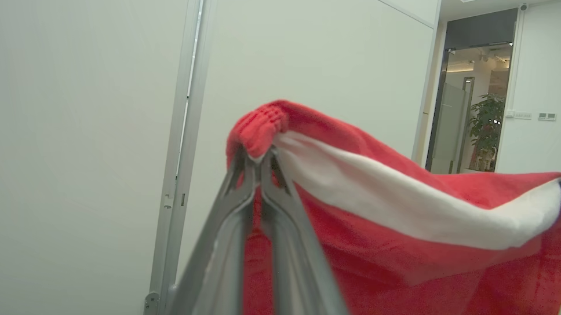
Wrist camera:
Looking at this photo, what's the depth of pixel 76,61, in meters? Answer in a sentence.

The camera sees pixel 76,61 at a depth of 0.544 meters.

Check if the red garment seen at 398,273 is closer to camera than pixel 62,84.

yep

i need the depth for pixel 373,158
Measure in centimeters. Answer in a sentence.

Pixel 373,158 lies at roughly 11.6 centimeters from the camera.

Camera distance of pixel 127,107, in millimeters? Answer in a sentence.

From where the picture was taken, pixel 127,107 is about 626 millimeters away.

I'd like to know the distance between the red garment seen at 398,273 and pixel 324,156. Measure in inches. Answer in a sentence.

In the real scene, the red garment seen at 398,273 and pixel 324,156 are separated by 2.6 inches, point to point.

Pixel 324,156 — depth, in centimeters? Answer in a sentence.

From the viewpoint of this photo, pixel 324,156 is 10.6 centimeters away.

